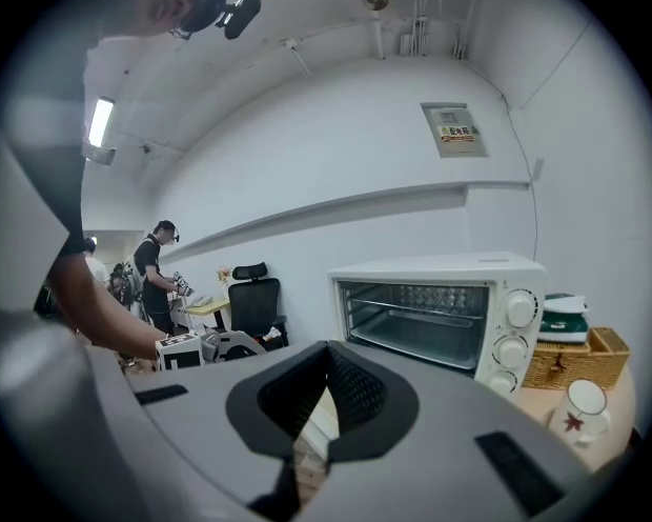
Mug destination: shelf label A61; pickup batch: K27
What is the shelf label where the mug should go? The mug should go to shelf label A61.
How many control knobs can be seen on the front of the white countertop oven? There are three control knobs on the front of the oven.
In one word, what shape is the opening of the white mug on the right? Round
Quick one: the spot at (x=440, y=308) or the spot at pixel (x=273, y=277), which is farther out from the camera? The spot at pixel (x=273, y=277)
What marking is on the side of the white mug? The mug has a dark red leaf-like or star-like marking on its side.
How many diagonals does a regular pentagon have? A regular pentagon has five diagonals.
